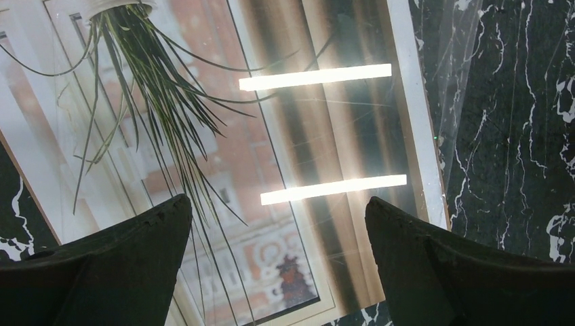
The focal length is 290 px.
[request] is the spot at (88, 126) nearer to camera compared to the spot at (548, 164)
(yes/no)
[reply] yes
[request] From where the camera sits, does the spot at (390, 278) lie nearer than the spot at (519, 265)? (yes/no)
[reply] no
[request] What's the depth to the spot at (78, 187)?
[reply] That's 8.1 inches.
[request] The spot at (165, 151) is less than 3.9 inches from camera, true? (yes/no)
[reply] no
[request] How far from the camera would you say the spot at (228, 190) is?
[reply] Its depth is about 8.9 inches.
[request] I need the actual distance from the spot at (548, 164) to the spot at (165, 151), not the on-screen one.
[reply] Straight line: 13.7 inches.
